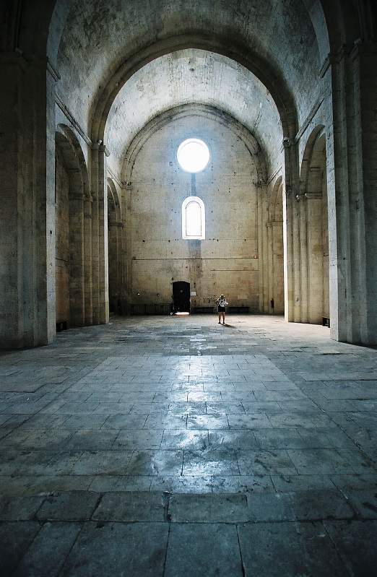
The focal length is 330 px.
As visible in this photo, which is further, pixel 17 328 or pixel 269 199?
pixel 269 199

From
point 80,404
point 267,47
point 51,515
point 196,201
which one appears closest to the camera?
point 51,515

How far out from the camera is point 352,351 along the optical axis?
323 inches

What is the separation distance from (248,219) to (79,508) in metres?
21.6

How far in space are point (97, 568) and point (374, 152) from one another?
36.3 ft

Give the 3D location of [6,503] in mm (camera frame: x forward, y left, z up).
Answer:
(2383, 1303, -1544)

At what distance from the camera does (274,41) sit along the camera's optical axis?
1407 centimetres

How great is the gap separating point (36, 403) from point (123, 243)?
18387 mm

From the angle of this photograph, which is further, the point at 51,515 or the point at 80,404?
the point at 80,404

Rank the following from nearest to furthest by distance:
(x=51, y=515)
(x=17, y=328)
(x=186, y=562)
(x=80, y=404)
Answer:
1. (x=186, y=562)
2. (x=51, y=515)
3. (x=80, y=404)
4. (x=17, y=328)

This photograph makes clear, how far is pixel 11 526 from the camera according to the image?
84.3 inches

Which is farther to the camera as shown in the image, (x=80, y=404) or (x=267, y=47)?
(x=267, y=47)

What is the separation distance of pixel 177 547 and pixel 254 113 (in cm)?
2164

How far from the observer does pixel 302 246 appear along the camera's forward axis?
15.6 meters

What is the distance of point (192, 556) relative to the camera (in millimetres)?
1900

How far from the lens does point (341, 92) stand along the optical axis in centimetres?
980

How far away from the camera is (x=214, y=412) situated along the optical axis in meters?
4.11

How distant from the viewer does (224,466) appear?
2.85 m

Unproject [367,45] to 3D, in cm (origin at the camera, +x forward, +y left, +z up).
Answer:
(949, -511, 696)

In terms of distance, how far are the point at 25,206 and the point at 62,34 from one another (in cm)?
670

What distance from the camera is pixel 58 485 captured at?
2.60m

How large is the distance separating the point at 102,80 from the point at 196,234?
10.5 m

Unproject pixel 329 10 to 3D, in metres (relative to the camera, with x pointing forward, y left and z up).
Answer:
(9.98, -4.24, 8.35)
